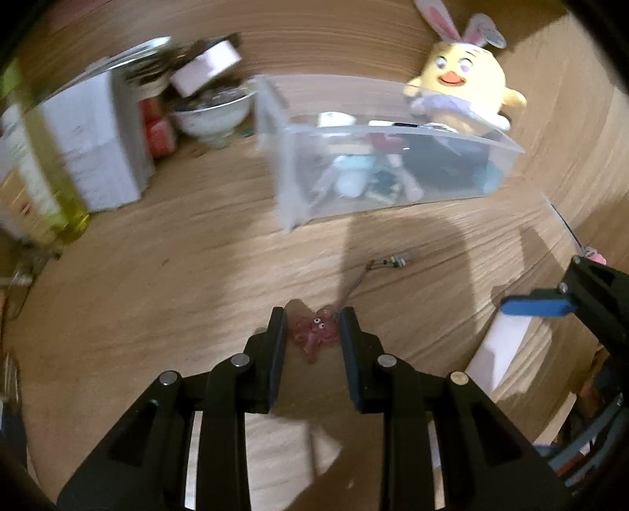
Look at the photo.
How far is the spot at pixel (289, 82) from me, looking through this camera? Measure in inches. 8.3 in.
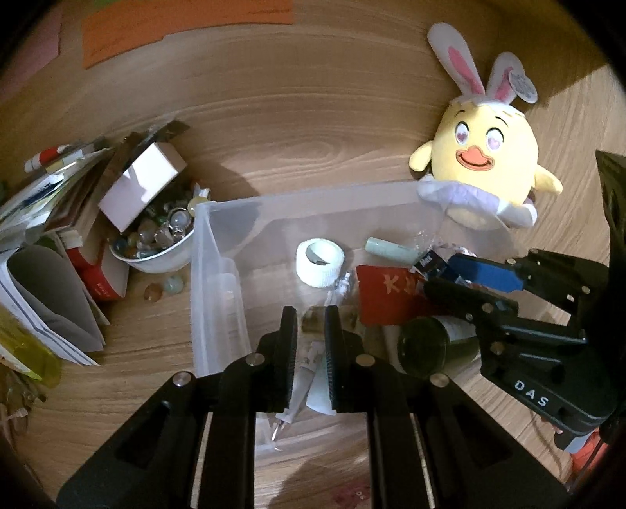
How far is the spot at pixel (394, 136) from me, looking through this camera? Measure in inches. 11.3 in.
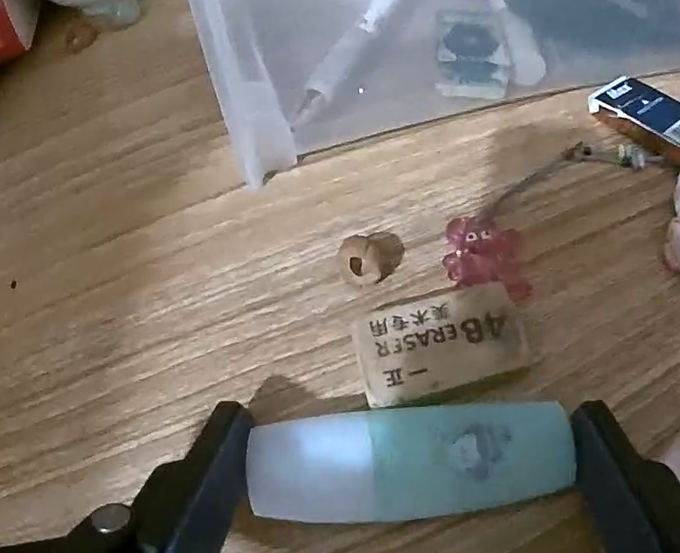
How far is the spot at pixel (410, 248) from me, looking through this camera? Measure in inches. 6.0 in.
